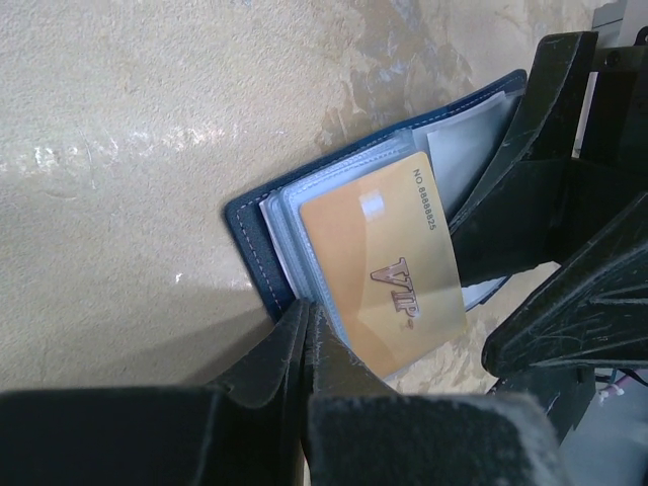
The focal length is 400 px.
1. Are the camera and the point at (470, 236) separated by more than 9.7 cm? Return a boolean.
true
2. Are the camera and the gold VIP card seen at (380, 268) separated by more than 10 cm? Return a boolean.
true
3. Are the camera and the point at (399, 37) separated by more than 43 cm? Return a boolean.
false
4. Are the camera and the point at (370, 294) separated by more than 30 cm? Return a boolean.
false
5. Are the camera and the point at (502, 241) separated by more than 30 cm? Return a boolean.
false
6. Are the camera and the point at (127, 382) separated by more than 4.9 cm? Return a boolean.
true
